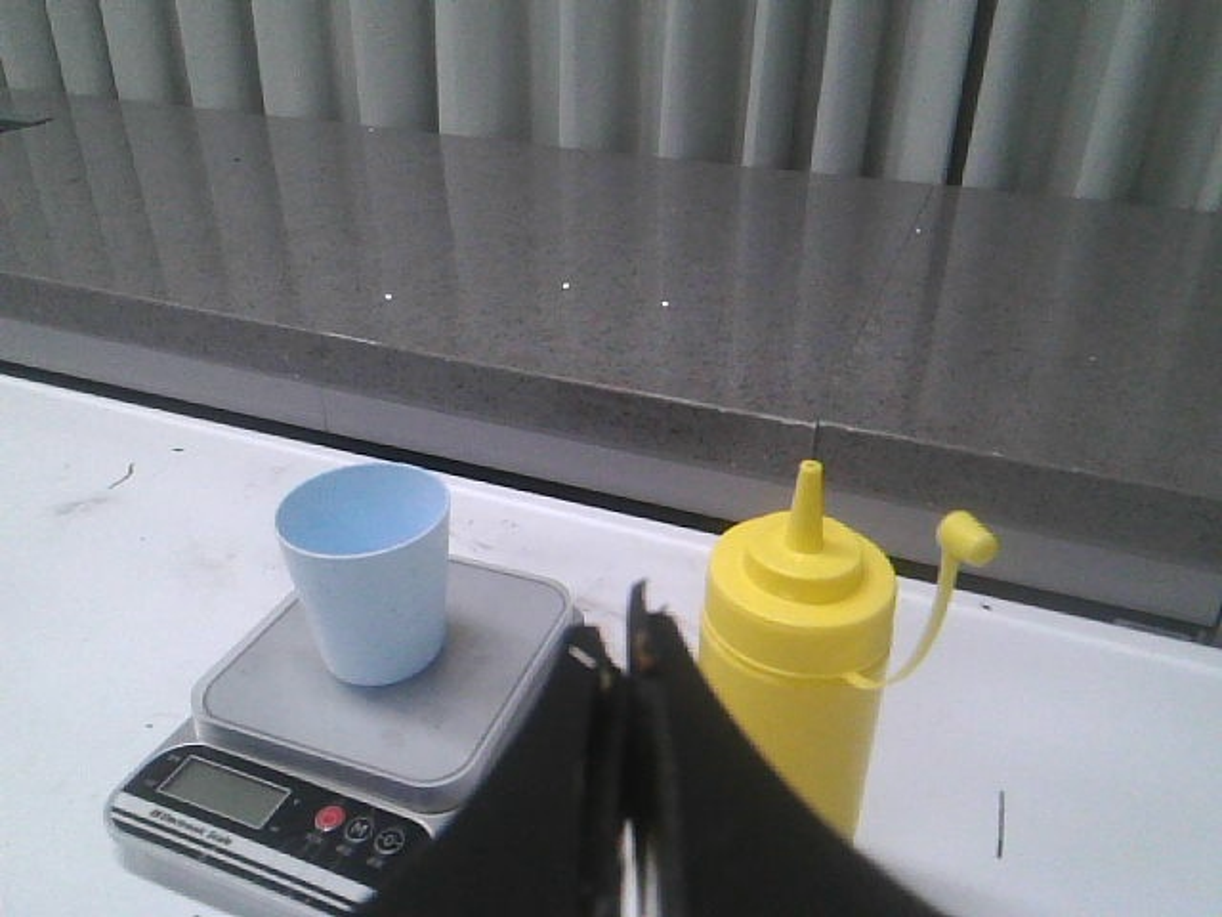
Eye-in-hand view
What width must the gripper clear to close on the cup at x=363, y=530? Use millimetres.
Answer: My estimate is 64 millimetres.
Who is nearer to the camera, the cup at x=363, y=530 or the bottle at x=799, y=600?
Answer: The bottle, I think.
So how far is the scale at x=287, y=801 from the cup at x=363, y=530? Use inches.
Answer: approx 4.6 inches
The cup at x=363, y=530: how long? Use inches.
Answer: 3.9 inches.
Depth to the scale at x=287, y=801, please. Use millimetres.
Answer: The depth is 394 millimetres.
